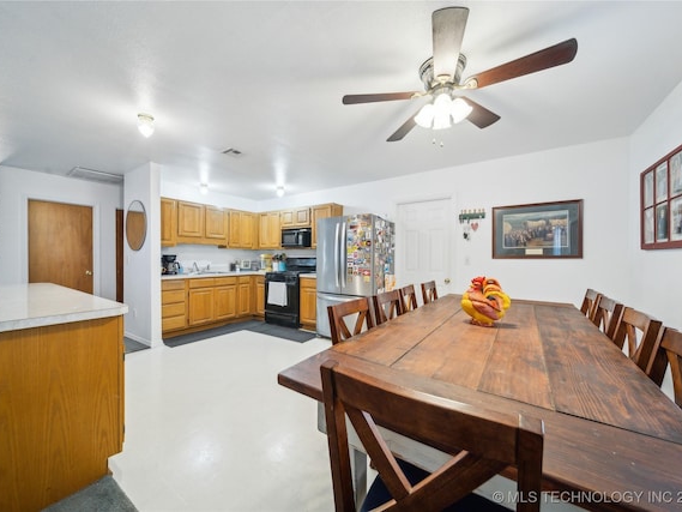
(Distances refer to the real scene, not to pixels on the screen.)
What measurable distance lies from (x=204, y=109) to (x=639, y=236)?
3933mm

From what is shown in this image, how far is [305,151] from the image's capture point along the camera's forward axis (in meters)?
3.07

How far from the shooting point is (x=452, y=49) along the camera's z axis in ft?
4.31

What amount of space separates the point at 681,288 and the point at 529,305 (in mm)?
857

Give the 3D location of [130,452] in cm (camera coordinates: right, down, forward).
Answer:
(-126, 117, 160)

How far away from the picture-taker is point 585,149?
300 cm

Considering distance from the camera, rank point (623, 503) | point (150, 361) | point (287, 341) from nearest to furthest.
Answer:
point (623, 503) → point (150, 361) → point (287, 341)

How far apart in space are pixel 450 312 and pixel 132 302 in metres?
4.00

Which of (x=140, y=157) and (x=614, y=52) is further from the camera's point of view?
(x=140, y=157)

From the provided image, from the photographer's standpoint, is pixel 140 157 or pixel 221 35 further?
pixel 140 157

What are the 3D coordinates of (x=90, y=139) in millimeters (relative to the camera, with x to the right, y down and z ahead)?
(-2497, -1154, 2652)

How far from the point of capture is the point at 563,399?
83 cm

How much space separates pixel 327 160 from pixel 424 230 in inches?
64.7

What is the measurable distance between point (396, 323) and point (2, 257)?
480cm

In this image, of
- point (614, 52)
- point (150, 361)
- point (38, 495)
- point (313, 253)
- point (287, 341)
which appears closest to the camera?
point (38, 495)

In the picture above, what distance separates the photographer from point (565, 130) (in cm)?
266

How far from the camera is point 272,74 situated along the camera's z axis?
1.77 meters

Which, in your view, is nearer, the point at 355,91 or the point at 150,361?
the point at 355,91

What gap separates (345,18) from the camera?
1.37 meters

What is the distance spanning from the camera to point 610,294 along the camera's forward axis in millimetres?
2935

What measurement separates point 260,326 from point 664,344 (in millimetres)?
4382

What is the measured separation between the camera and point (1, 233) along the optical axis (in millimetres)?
3263

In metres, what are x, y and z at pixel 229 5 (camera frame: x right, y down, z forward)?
(-0.53, -1.17, 1.28)
